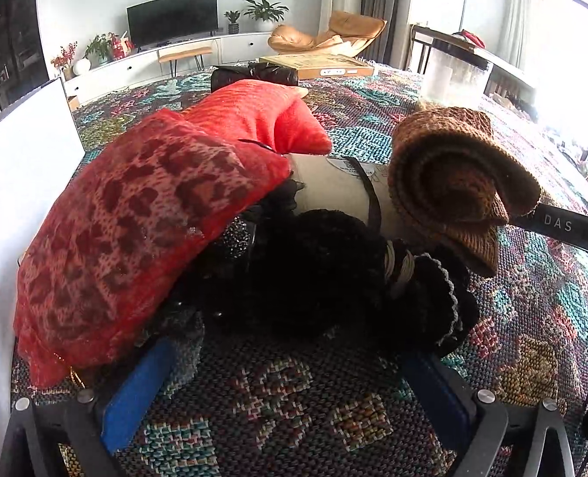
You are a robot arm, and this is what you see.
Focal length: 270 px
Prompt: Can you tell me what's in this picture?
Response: A gripper reaches over a patterned, multicoloured surface piled with red, black and brown fabric items, with a living area and a screen in the background.

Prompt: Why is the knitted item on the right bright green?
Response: It isn't green; the knitted item on the right is brown.

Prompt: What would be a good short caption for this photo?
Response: Gripper facing a pile of soft fabrics

Prompt: Looking at this photo, what's the depth of the flat cardboard box @ 316,66? Answer in a sentence.
Response: Judging by eye, the flat cardboard box @ 316,66 is 37.6 cm from the camera.

